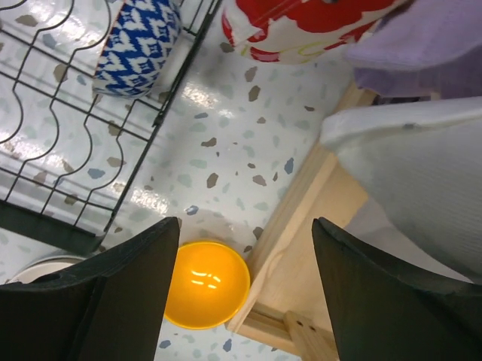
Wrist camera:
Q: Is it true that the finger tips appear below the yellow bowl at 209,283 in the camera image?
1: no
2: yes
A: 1
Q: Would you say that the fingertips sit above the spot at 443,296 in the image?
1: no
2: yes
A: 2
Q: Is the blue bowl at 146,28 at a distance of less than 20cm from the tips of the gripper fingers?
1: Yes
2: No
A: 1
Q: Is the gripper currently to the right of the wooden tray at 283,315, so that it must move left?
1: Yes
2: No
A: 2
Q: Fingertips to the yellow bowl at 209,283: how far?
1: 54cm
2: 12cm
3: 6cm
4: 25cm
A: 4
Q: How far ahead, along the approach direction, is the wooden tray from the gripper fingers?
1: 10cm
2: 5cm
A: 2
